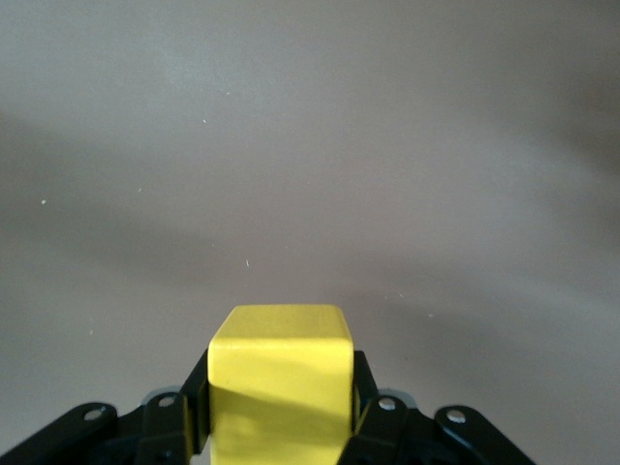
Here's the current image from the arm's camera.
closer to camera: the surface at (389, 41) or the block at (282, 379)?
the block at (282, 379)

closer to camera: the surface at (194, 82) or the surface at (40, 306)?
the surface at (194, 82)

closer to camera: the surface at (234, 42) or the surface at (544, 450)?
the surface at (234, 42)

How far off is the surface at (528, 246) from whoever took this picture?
35.5 centimetres

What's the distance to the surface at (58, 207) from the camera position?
38.3 centimetres

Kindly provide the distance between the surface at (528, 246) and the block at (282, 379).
31.5 centimetres

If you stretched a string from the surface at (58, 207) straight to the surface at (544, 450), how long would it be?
57.2 centimetres

